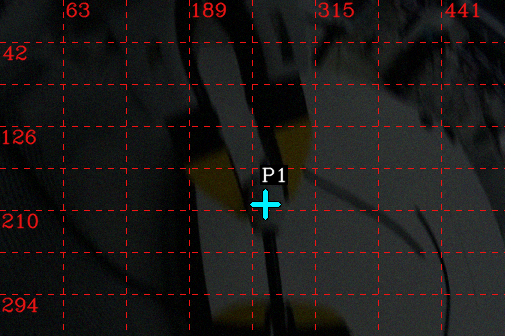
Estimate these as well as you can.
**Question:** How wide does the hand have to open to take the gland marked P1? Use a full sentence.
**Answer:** A gripper closing on the gland marked P1 needs an opening of about 2.0 cm.

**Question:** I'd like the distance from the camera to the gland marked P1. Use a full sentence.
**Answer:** The distance from the camera to the gland marked P1 comes out to 11.1 cm.

